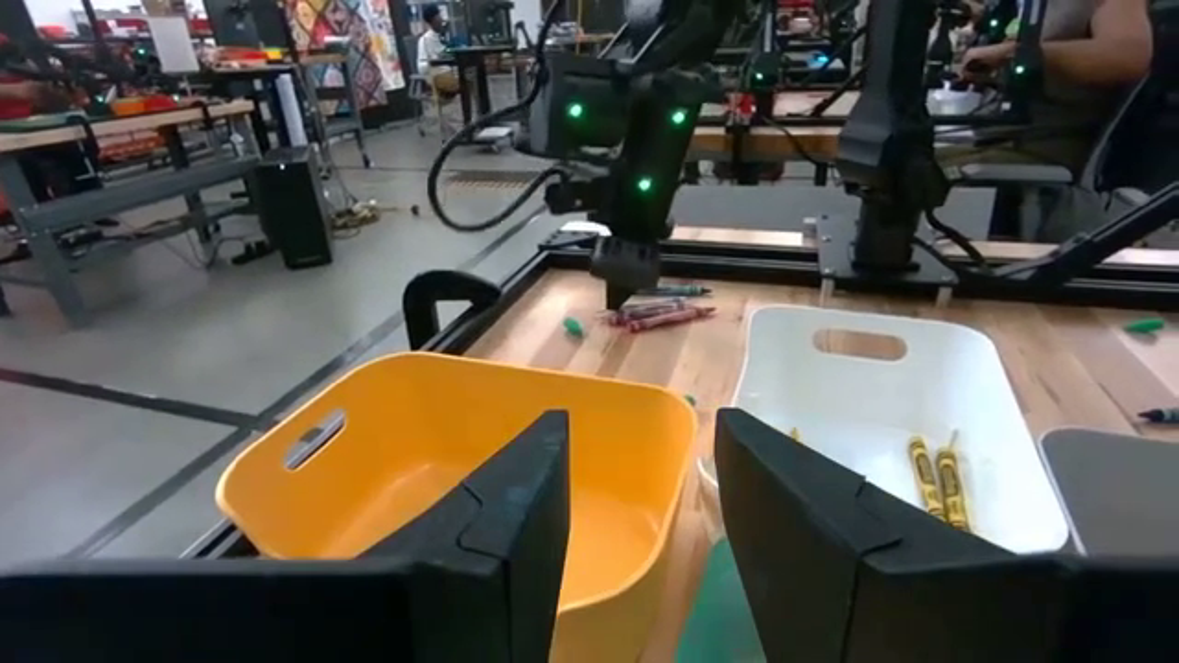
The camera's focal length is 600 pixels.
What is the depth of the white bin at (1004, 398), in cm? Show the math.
True size ≈ 17.8 cm
Edges: (747, 325), (1041, 462)
Apparent size = sqrt((1041 - 747)^2 + (462 - 325)^2) = 324 px
Distance = focal length * true size / apparent size = 600 * 17.8 / 324 = 33.0 cm
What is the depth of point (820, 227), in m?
0.725
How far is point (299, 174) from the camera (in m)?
3.143
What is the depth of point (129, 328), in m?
2.655
